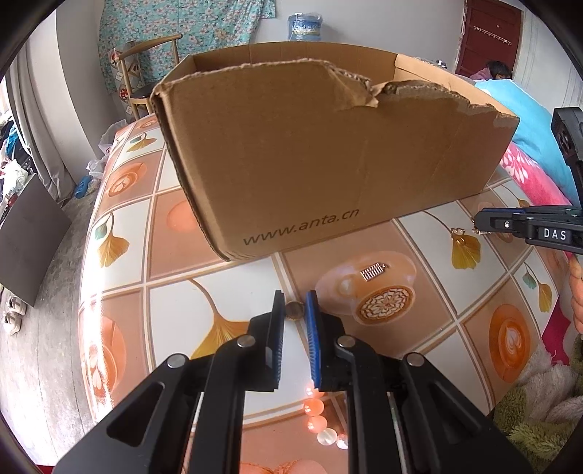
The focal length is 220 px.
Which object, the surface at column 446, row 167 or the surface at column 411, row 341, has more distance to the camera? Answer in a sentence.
That would be the surface at column 446, row 167.
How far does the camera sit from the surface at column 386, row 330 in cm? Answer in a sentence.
The surface at column 386, row 330 sits about 11.9 centimeters away.
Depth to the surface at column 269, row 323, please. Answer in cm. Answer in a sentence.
That's 9.0 centimeters.
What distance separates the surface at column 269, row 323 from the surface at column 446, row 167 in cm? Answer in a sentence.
The distance is about 16.5 centimeters.
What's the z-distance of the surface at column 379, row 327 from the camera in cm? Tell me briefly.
About 12.0 centimeters from the camera.
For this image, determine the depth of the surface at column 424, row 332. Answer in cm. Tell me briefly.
11.6 centimeters from the camera.
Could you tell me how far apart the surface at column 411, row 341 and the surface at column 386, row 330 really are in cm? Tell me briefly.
Just about 1.9 centimeters.
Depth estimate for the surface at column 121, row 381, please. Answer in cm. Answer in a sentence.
It's roughly 9.1 centimeters from the lens.
